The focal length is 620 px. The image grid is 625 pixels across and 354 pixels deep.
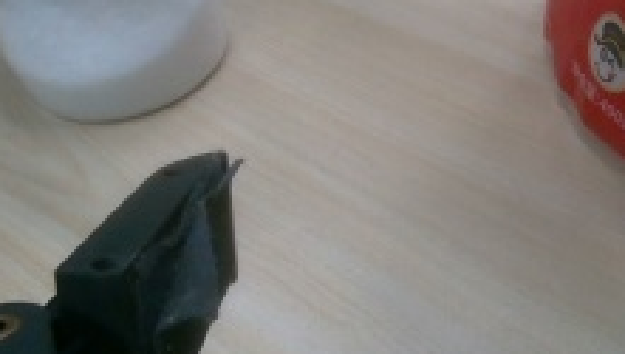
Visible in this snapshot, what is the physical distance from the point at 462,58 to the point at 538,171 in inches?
2.47

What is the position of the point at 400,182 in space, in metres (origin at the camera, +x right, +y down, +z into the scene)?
(0.028, 0.002, 0.196)

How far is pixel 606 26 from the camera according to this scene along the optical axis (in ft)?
0.553

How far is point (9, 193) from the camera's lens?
0.217 m

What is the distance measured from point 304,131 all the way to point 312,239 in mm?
46

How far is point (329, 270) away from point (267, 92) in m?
0.084

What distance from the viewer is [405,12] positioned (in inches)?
10.10

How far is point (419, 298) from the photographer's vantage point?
16.7 cm

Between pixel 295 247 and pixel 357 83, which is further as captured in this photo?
pixel 357 83

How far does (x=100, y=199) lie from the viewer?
8.24 inches

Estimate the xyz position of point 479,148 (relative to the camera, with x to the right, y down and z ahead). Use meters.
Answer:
(0.056, -0.009, 0.201)

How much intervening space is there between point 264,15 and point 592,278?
0.571ft

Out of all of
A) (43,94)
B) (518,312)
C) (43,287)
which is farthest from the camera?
(43,94)

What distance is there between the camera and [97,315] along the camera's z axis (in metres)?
0.068

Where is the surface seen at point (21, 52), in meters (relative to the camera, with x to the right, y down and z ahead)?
(-0.095, -0.042, 0.213)

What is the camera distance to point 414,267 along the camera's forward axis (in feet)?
0.573

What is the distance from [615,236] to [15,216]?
7.35 inches

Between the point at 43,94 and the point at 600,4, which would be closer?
the point at 600,4

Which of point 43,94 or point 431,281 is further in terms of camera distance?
point 43,94

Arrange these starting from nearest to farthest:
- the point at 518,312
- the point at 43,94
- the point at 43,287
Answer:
the point at 518,312
the point at 43,287
the point at 43,94

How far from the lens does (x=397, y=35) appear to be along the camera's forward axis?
246 millimetres

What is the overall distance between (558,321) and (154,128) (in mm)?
151

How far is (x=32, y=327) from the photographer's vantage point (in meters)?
0.068
